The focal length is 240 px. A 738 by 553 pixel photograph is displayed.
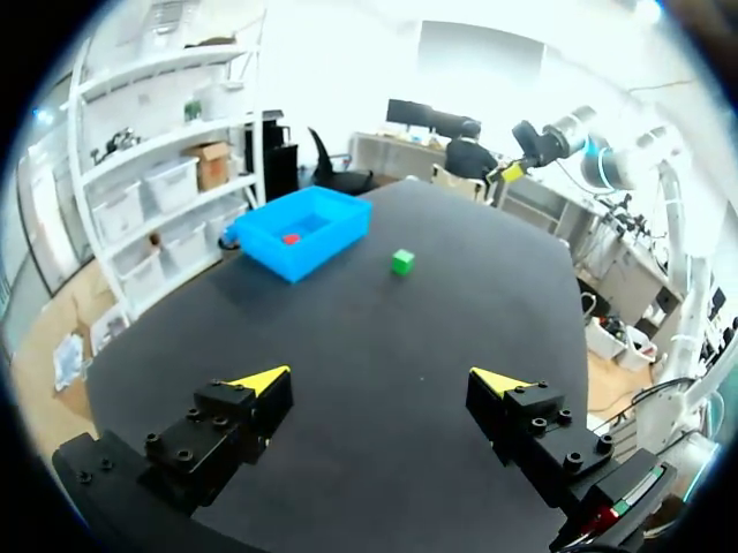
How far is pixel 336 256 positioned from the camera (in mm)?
451

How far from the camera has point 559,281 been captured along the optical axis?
1.636 feet

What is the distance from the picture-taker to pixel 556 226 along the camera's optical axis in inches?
89.01

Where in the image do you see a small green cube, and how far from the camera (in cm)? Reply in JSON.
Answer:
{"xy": [403, 260], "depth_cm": 41.8}

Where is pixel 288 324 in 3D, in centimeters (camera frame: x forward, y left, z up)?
(31.3, 12.4, -5.8)

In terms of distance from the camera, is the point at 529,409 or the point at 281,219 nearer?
the point at 529,409

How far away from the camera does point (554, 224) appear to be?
233.3cm

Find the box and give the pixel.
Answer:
(302, 234)

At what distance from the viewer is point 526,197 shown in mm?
2457

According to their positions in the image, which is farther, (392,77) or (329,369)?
(392,77)

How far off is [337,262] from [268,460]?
0.340 m

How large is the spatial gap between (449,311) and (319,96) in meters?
2.578

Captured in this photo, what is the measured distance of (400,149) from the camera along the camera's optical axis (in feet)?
9.842

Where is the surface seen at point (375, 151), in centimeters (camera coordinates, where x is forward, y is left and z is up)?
(307.7, 6.0, 184.0)

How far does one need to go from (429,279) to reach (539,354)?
23.6 centimetres

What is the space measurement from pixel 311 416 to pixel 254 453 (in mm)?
181

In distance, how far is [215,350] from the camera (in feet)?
0.834

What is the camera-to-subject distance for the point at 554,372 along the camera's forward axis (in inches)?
11.49

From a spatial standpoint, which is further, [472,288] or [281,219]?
[281,219]
